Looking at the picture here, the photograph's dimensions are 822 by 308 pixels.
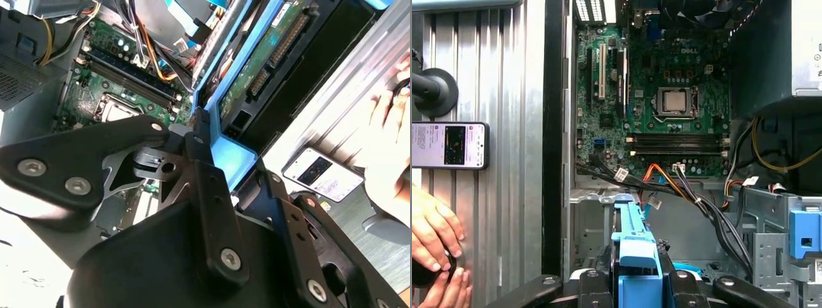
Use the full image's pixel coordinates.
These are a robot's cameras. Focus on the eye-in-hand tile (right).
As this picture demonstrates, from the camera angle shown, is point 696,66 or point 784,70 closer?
point 784,70

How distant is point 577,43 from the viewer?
41.0 centimetres

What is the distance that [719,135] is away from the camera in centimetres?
39.4

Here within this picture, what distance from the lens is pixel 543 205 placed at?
0.819ft

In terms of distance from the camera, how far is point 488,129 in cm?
42.2

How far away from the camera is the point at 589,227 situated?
419 millimetres

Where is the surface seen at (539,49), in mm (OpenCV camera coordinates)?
(-132, -183, 428)

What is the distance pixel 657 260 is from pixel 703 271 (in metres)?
0.320

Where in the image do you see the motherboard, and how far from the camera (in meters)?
(668,128), 0.406 meters

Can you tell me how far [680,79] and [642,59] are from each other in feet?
0.224

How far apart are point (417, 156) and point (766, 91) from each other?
53.8 centimetres

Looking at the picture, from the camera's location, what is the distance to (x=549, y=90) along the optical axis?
9.89 inches

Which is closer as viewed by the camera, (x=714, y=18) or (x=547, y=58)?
(x=547, y=58)

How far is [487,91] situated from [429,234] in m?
0.241

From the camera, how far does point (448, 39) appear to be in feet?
1.421

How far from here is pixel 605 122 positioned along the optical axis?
0.407 metres

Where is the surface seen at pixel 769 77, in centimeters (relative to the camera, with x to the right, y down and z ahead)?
(18.5, -9.6, 30.3)

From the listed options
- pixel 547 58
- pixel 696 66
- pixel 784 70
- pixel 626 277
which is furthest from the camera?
pixel 696 66
